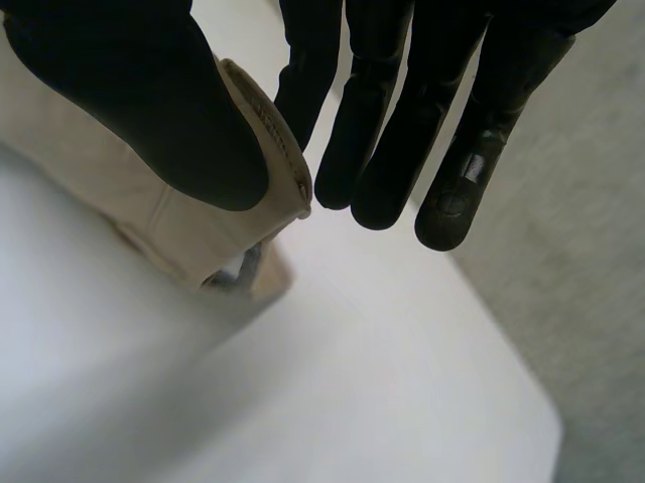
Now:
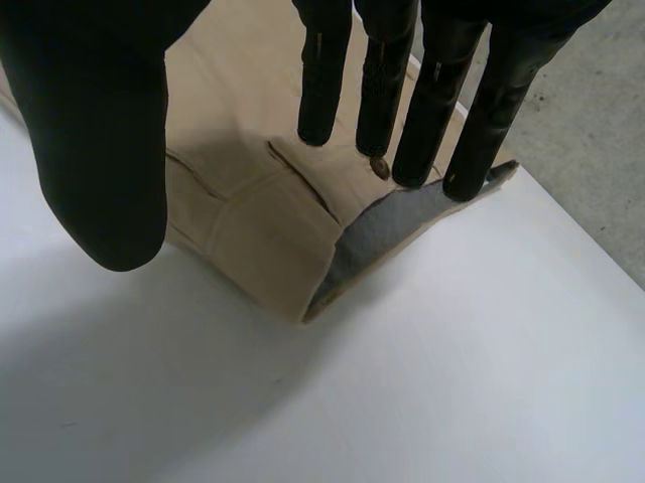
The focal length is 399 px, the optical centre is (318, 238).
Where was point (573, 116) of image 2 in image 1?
[476, 218]
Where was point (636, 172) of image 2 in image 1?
[511, 264]
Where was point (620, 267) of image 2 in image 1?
[498, 326]
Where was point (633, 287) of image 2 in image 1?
[499, 343]
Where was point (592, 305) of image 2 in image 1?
[456, 356]
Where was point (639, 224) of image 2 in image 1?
[511, 299]
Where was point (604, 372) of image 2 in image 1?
[448, 401]
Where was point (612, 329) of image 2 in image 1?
[466, 373]
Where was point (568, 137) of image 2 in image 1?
[472, 232]
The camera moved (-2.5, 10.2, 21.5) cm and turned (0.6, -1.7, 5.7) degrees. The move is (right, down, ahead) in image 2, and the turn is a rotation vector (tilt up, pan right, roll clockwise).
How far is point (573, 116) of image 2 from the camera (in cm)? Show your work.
Same point in image 1: (476, 218)
Lens distortion: small
Without the rotation = (476, 218) rotated by (-0.6, 1.7, -5.7) degrees = (487, 206)
Parallax in y = 206 - 116 = 90 px
Pixels from centre = 206 - 238 = -32 px
Depth = (focal length * move down - pixels from centre * move ahead) / parallax = (399 * 10.2 - (-32) * 21.5) / 90 = (4069.8 - (-688)) / 90 = 4757.8 / 90 = 52.9 cm
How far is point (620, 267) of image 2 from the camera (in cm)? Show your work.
Same point in image 1: (498, 326)
Lens distortion: small
Without the rotation = (498, 326) rotated by (-0.6, 1.7, -5.7) degrees = (521, 312)
Parallax in x = 521 - 620 = -99 px
Pixels from centre = 521 - 318 = 203 px
Depth = (focal length * move right - pixels from centre * move ahead) / parallax = (399 * (-2.5) - 203 * 21.5) / (-99) = (-997.5 - 4364.5) / (-99) = -5362 / (-99) = 54.2 cm
